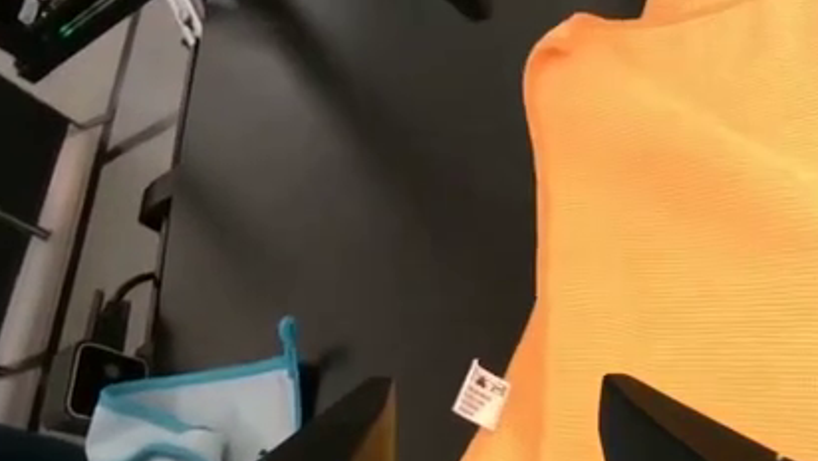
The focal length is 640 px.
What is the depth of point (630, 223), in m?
0.250
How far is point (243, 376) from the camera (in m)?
0.335
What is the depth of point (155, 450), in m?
0.298
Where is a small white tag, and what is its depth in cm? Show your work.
Location: (481, 396)
Endpoints: (472, 420), (492, 375)
Size in the image = √((492 - 472)² + (420 - 375)²) = 49 px
Physical size ≈ 2.0 cm
Distance = focal length · physical size / size in the image = 640 · 2.0 / 49 = 26.1 cm
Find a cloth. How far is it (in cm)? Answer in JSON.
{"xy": [799, 146], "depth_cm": 23.3}
